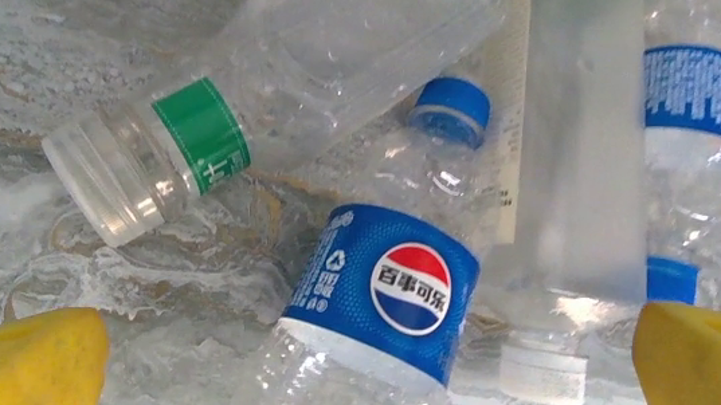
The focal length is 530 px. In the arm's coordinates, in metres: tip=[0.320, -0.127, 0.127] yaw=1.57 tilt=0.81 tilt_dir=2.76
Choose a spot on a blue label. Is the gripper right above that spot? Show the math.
Blue label: at (387, 283)
Going straight down, the gripper lands at: (278, 317)
Error right in the picture: about 0.028 m
Error up in the picture: about 0.010 m
Picture right, in the arm's axes = (cos(yaw), sin(yaw)) = (cos(1.57), sin(1.57)) = (0.001, 1.000)
Picture up, in the arm's axes = (-sin(yaw), cos(yaw)) = (-1.000, 0.001)
Move = error right * picture right + error up * picture up = 0.028 * (0.001, 1.000) + 0.010 * (-1.000, 0.001) = (-0.010, 0.028) m
Goal = tip + move = (0.320, -0.127) + (-0.010, 0.028) = (0.310, -0.099) m
Length of the move = sqrt((-0.010)^2 + 0.028^2) = 0.030 m
Lined up (within 0.02 m)? 0.030 >= 0.02, so no
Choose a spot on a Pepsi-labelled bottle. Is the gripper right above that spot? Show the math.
Pepsi-labelled bottle: at (348, 377)
Going straight down, the gripper lands at: (278, 317)
Error right in the picture: about 0.016 m
Error up in the picture: about -0.015 m
Picture right, in the arm's axes = (cos(yaw), sin(yaw)) = (cos(1.57), sin(1.57)) = (0.001, 1.000)
Picture up, in the arm's axes = (-sin(yaw), cos(yaw)) = (-1.000, 0.001)
Move = error right * picture right + error up * picture up = 0.016 * (0.001, 1.000) + (-0.015) * (-1.000, 0.001) = (0.015, 0.016) m
Goal = tip + move = (0.320, -0.127) + (0.015, 0.016) = (0.335, -0.111) m
Length of the move = sqrt(0.015^2 + 0.016^2) = 0.022 m
Lined up (within 0.02 m)? 0.022 >= 0.02, so no
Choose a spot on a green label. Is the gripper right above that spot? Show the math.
Green label: at (196, 116)
Going straight down, the gripper lands at: (278, 317)
Error right in the picture: about -0.030 m
Error up in the picture: about 0.057 m
Picture right, in the arm's axes = (cos(yaw), sin(yaw)) = (cos(1.57), sin(1.57)) = (0.001, 1.000)
Picture up, in the arm's axes = (-sin(yaw), cos(yaw)) = (-1.000, 0.001)
Move = error right * picture right + error up * picture up = -0.030 * (0.001, 1.000) + 0.057 * (-1.000, 0.001) = (-0.057, -0.030) m
Goal = tip + move = (0.320, -0.127) + (-0.057, -0.030) = (0.263, -0.157) m
Length of the move = sqrt((-0.057)^2 + (-0.030)^2) = 0.064 m
Lined up (within 0.02 m)? 0.064 >= 0.02, so no
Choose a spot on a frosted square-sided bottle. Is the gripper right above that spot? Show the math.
Frosted square-sided bottle: at (348, 30)
Going straight down, the gripper lands at: (278, 317)
Error right in the picture: about 0.014 m
Error up in the picture: about 0.089 m
Picture right, in the arm's axes = (cos(yaw), sin(yaw)) = (cos(1.57), sin(1.57)) = (0.001, 1.000)
Picture up, in the arm's axes = (-sin(yaw), cos(yaw)) = (-1.000, 0.001)
Move = error right * picture right + error up * picture up = 0.014 * (0.001, 1.000) + 0.089 * (-1.000, 0.001) = (-0.089, 0.014) m
Goal = tip + move = (0.320, -0.127) + (-0.089, 0.014) = (0.231, -0.113) m
Length of the move = sqrt((-0.089)^2 + 0.014^2) = 0.090 m
Lined up (within 0.02 m)? 0.090 >= 0.02, so no
